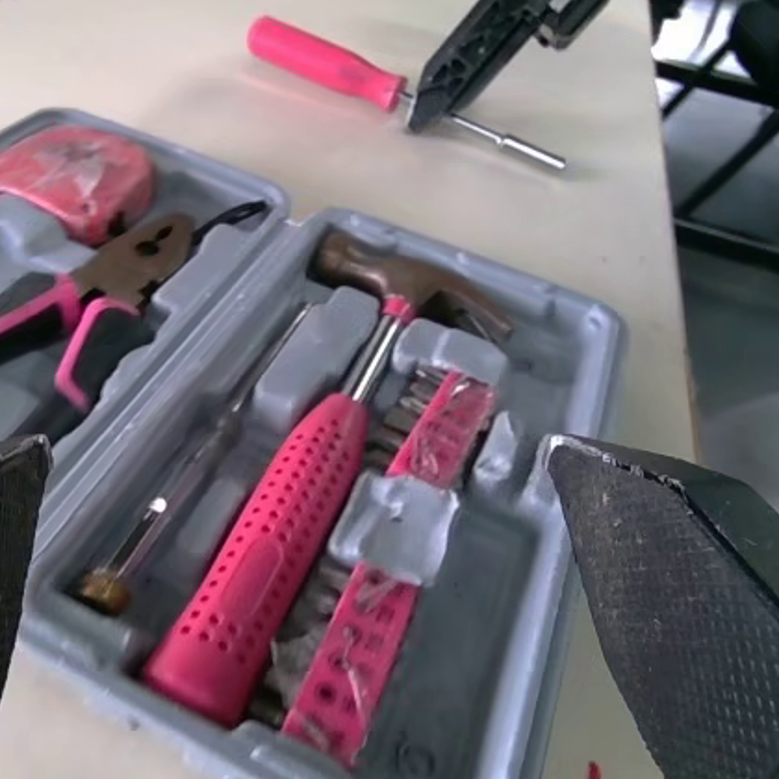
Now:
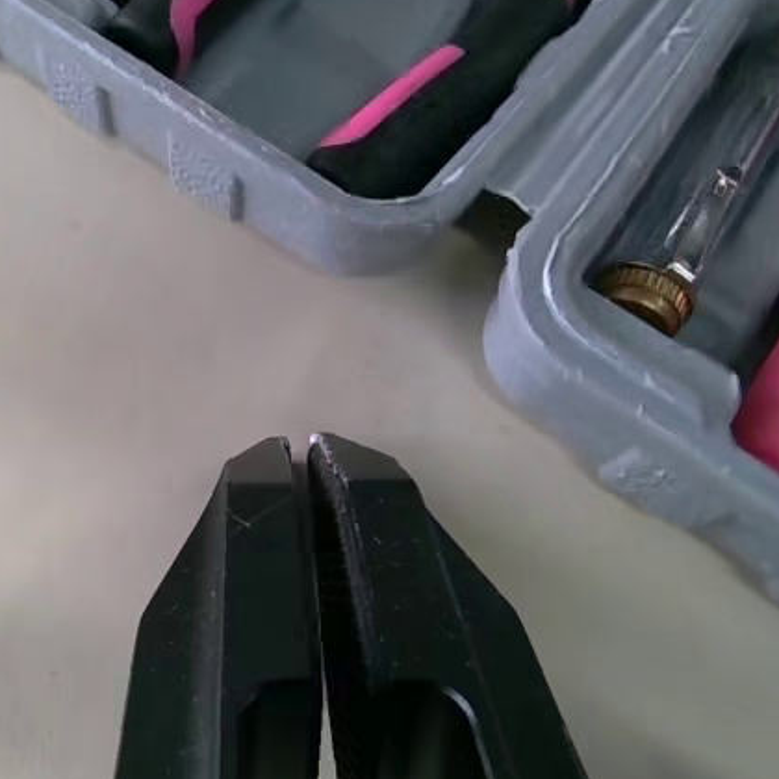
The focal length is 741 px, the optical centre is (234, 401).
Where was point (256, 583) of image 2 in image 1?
on the gripper
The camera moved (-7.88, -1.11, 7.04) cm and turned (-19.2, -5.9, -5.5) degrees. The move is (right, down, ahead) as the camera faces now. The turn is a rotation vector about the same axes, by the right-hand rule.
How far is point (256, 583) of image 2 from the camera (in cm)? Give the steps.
Match in image 1: it moves with the camera, so can't triangulate
Depth by eye ≈ 6.5 cm
